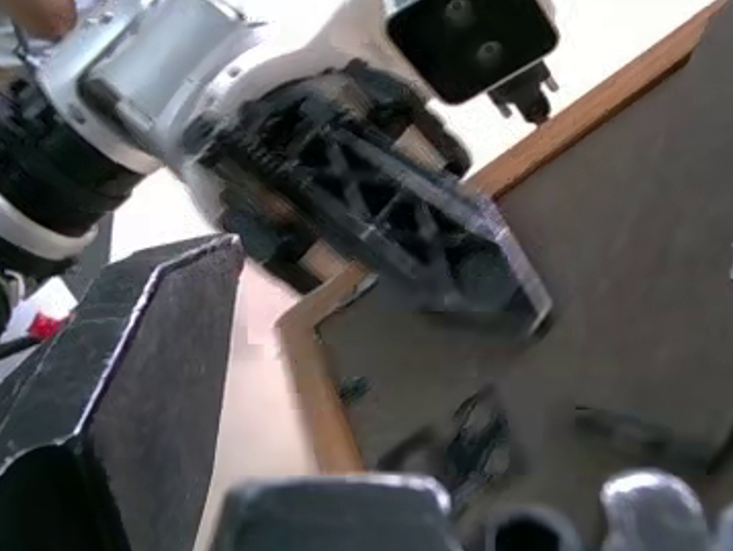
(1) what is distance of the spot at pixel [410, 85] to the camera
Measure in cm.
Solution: approximately 23 cm
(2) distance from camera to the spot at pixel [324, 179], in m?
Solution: approximately 0.19 m
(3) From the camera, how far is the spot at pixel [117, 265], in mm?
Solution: approximately 87 mm
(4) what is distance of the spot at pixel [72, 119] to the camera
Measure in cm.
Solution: approximately 28 cm
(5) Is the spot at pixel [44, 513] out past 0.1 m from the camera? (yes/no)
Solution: no
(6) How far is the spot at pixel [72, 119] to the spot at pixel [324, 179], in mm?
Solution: approximately 131 mm
